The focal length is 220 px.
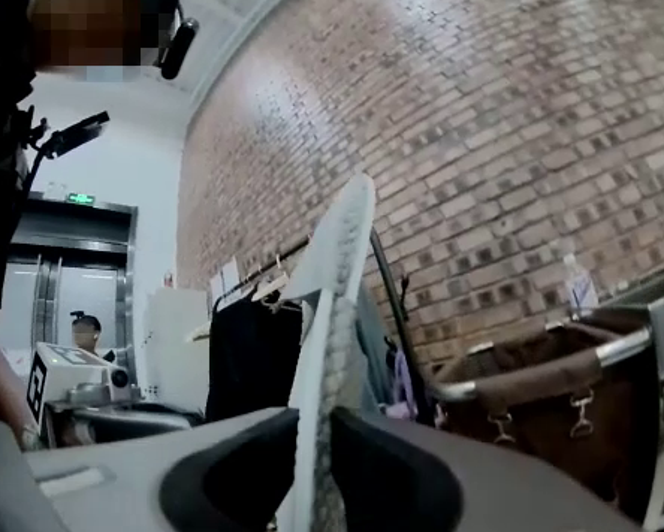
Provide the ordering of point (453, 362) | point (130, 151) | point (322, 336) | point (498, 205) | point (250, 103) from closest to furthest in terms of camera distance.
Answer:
point (322, 336) → point (453, 362) → point (498, 205) → point (250, 103) → point (130, 151)

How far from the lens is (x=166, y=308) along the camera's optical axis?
1.437 m

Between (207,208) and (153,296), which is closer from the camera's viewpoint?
(153,296)

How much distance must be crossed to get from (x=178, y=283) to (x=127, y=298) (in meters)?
0.599

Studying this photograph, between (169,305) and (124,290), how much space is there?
1.129m

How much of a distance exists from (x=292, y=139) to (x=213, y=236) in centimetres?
105.6

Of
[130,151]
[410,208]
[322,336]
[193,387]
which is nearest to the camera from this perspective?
[322,336]

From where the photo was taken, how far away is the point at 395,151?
0.875m

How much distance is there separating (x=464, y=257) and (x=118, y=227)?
3.274m

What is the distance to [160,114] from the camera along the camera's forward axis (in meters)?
2.944

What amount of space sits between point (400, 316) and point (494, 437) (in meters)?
0.344

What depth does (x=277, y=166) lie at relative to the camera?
4.444 feet

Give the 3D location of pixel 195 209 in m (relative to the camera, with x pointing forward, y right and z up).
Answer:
(2.213, -1.466, 0.645)

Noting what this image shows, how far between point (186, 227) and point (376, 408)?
9.097 feet

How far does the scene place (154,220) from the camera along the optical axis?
2379mm

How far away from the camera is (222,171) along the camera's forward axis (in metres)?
1.890

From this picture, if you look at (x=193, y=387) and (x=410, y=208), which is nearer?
(x=410, y=208)

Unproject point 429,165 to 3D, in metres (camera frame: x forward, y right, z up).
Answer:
(0.783, 0.357, 0.374)

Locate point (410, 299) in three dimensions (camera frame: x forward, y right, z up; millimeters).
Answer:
(759, 272, -112)

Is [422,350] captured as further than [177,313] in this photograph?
No

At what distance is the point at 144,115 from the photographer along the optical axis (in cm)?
270.0

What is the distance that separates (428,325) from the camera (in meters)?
0.706

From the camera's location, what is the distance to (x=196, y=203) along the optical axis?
2195 millimetres
